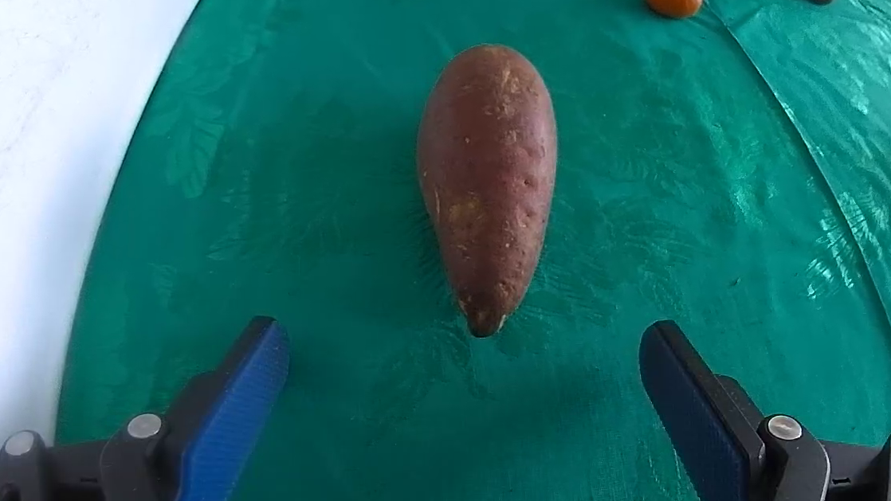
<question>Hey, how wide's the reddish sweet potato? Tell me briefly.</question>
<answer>roughly 32 millimetres</answer>
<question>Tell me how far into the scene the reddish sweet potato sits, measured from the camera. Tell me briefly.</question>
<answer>About 120 millimetres from the camera.</answer>
